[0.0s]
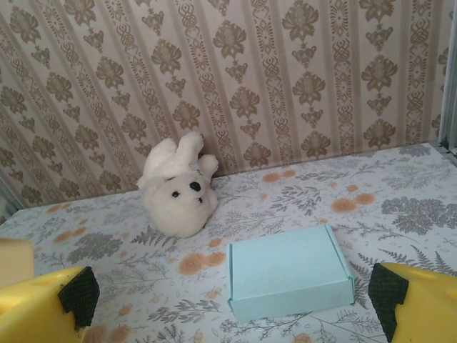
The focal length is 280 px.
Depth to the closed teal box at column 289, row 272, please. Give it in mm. 352 millimeters
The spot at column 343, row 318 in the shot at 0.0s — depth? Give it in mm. 329 millimeters
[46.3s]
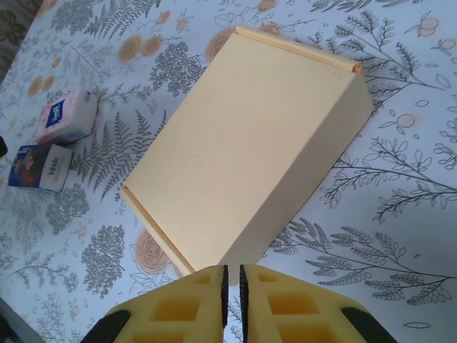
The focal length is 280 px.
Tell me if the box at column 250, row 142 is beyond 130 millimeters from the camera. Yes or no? yes
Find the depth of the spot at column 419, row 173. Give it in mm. 155 millimeters
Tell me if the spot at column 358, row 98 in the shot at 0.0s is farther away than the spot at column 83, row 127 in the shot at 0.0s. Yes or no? no
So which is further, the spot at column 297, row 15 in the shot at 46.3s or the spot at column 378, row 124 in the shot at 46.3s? the spot at column 297, row 15 in the shot at 46.3s
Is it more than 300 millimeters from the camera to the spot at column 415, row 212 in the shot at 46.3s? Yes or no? no
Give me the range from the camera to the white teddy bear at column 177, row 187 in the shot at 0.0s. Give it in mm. 505 millimeters
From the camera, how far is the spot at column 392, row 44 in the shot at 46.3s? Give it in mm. 186 millimeters
